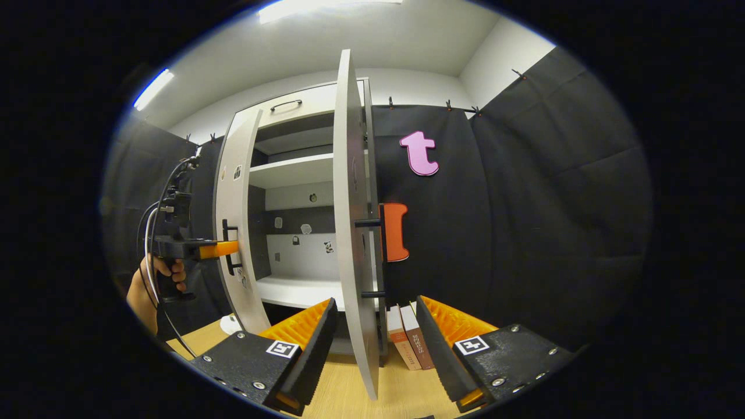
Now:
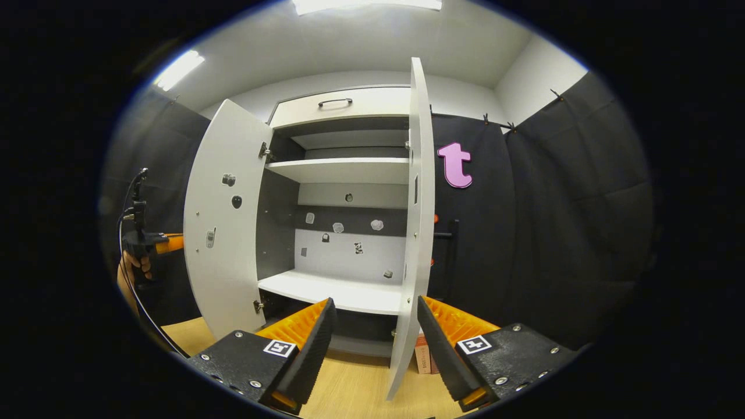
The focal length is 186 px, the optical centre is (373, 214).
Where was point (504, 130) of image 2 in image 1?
[468, 114]
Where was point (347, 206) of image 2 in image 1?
[312, 206]
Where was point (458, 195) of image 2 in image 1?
[425, 183]
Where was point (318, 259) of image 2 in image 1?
[291, 263]
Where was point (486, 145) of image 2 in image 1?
[450, 131]
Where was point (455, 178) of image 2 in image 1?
[420, 167]
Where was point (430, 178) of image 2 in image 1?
[347, 164]
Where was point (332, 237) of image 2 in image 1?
[302, 239]
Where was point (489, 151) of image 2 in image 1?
[454, 136]
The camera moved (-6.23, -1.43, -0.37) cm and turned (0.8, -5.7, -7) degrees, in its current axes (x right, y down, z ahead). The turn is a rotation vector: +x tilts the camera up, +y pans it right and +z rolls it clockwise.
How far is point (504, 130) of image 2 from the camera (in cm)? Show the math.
Same point in image 1: (468, 114)
Lens distortion: too large to triangulate
Depth by eye ≈ 92.3 cm
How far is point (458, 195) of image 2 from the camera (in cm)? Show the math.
Same point in image 1: (425, 183)
Lens distortion: small
With the camera's turn undone = (425, 183) rotated by (-0.8, 5.7, 7) degrees = (449, 193)
Disparity in x = 449 − 458 = -9 px, too small to triangulate
Depth by eye ≈ 87.8 cm
